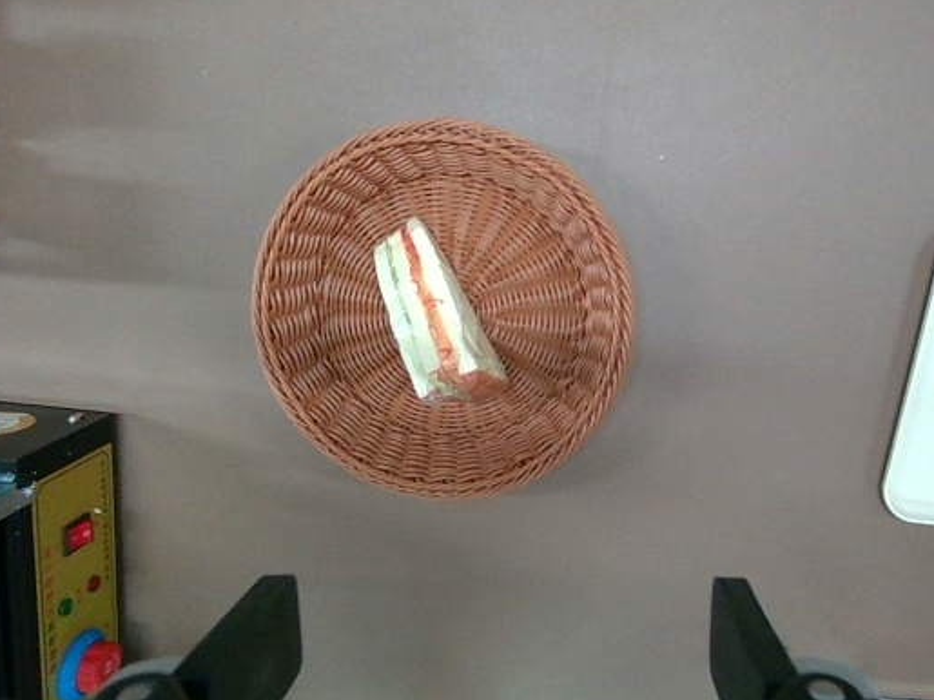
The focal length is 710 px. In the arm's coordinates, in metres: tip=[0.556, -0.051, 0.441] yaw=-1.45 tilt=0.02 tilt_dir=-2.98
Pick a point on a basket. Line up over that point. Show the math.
Basket: at (525, 234)
Where the gripper would land: (545, 329)
Offset right in the picture ≈ -0.015 m
Offset up in the picture ≈ 0.077 m
Picture right, in the arm's axes = (cos(yaw), sin(yaw)) = (cos(-1.45), sin(-1.45)) = (0.121, -0.993)
Picture up, in the arm's axes = (-sin(yaw), cos(yaw)) = (0.993, 0.121)
Move = offset right · picture right + offset up · picture up = -0.015 · (0.121, -0.993) + 0.077 · (0.993, 0.121) = (0.075, 0.024) m
Goal = tip + move = (0.556, -0.051) + (0.075, 0.024) = (0.631, -0.027) m
Length of the move = √(0.075² + 0.024²) = 0.079 m
Already lined up (within 0.02 m)? 0.079 ≥ 0.02, so no
